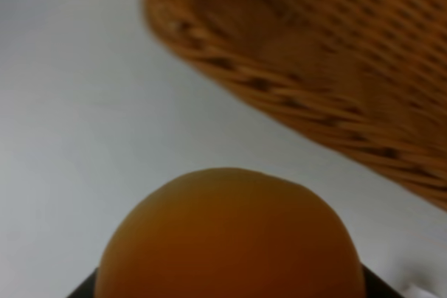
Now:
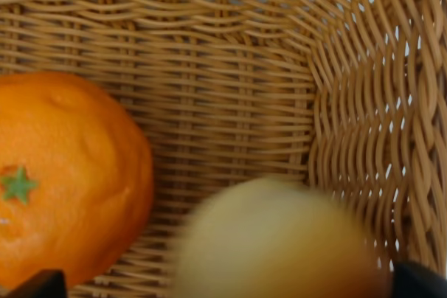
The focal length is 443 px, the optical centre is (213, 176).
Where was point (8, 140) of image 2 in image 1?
out of view
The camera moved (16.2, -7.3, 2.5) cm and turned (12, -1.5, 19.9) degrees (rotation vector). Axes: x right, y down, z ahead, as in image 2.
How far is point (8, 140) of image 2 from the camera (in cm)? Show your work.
Same point in image 1: out of view, so can't triangulate
Estimated depth: about 13.1 cm
